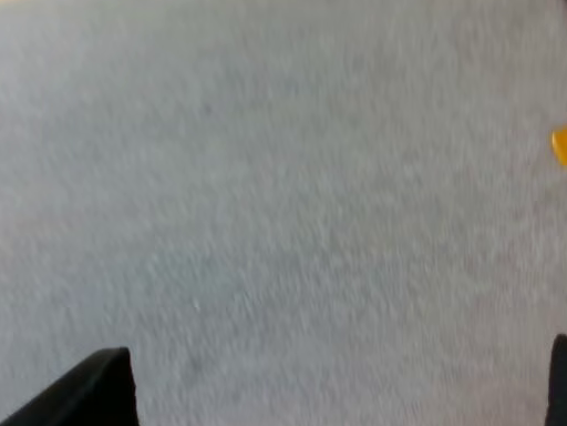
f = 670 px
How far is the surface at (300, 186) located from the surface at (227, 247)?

That's roughly 6.4 cm.

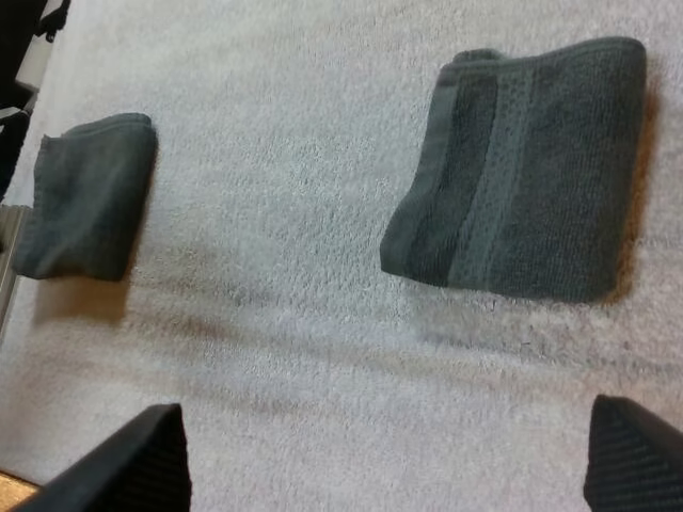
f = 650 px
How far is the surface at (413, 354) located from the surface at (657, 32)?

That's roughly 22.9 cm.

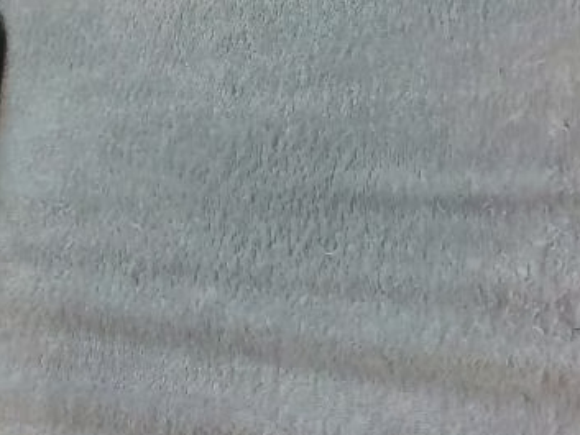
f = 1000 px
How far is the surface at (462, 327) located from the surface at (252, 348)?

That's roughly 10.0 cm.

